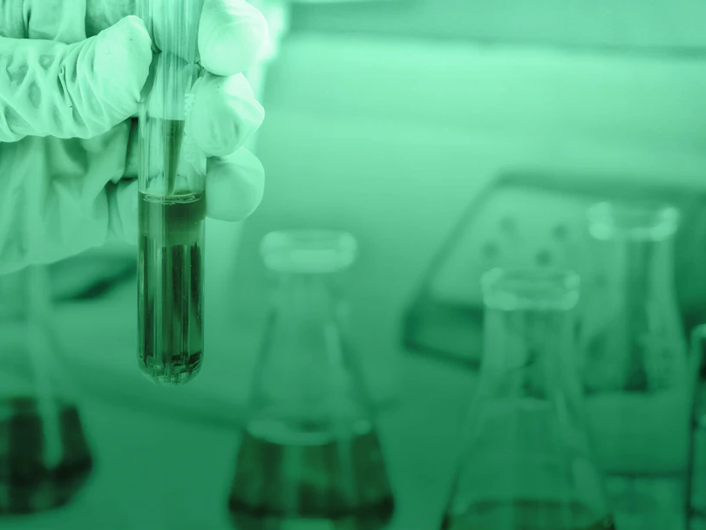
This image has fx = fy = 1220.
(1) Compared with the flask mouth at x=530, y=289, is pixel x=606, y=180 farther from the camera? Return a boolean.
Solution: True
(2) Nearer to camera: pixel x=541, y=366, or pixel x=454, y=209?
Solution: Pixel x=541, y=366.
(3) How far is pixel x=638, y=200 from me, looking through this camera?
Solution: 55.0 centimetres.
